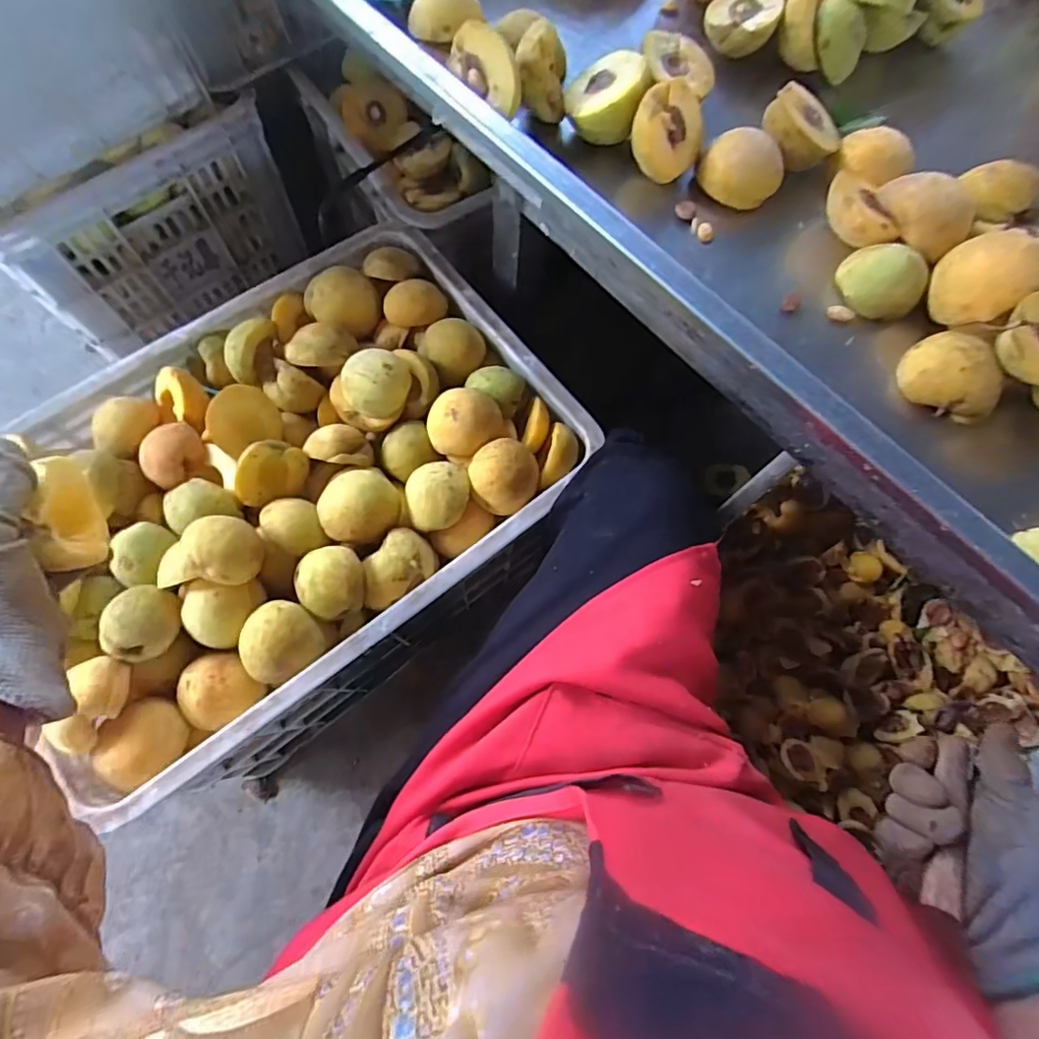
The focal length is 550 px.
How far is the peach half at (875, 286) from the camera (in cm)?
41.3
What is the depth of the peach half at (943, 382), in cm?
39.3
